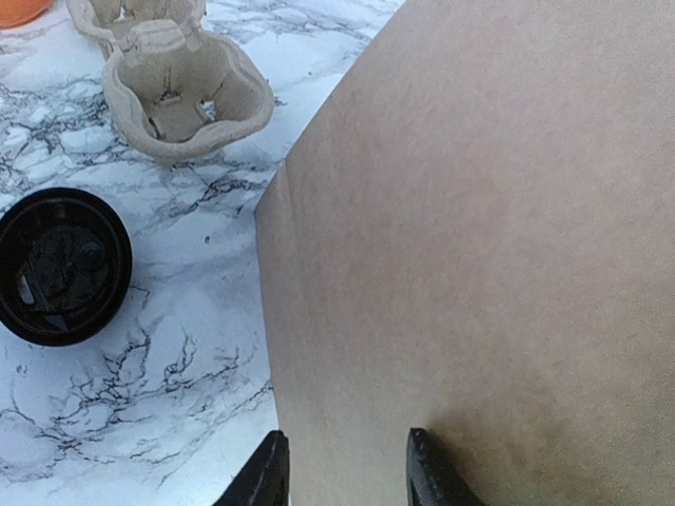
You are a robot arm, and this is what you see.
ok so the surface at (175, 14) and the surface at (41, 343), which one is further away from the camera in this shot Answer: the surface at (175, 14)
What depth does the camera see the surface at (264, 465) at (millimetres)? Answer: 73 mm
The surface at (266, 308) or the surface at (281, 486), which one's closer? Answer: the surface at (281, 486)
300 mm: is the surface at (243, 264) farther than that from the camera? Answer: no
